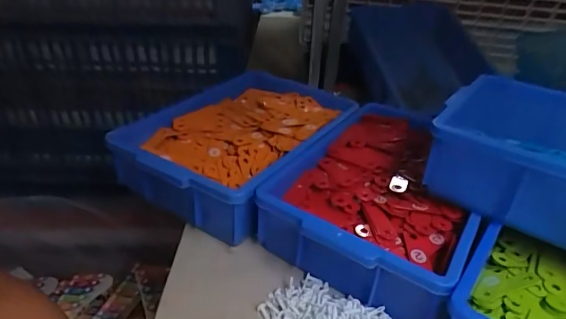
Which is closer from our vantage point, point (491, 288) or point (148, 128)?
point (491, 288)

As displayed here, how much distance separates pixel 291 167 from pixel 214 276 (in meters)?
0.17

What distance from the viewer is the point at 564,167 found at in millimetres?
404

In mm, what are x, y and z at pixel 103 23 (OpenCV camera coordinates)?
(-380, -287, 843)

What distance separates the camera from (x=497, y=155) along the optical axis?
0.43 meters

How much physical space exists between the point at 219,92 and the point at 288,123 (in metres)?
0.19

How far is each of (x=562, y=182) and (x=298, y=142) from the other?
0.33 metres

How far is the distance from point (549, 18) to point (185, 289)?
1.28 m

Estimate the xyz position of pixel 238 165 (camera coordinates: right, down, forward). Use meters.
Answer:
(-0.065, 0.008, 0.578)

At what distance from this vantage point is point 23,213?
1.04 meters

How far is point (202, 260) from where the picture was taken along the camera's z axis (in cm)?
51.1

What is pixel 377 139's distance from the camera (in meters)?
0.60

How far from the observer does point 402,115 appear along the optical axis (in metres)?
0.73

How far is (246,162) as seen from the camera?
582 millimetres

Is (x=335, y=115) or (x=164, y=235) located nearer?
(x=335, y=115)

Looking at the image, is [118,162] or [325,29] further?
[325,29]

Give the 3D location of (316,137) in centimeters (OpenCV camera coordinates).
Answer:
(5.1, -3.4, 60.7)

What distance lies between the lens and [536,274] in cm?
45.7

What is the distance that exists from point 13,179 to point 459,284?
1.16 m

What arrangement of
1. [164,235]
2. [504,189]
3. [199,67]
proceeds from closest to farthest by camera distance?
1. [504,189]
2. [199,67]
3. [164,235]

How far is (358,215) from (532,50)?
86.4cm

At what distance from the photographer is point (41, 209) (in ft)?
3.37

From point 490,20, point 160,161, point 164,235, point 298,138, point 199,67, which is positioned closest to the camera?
point 160,161
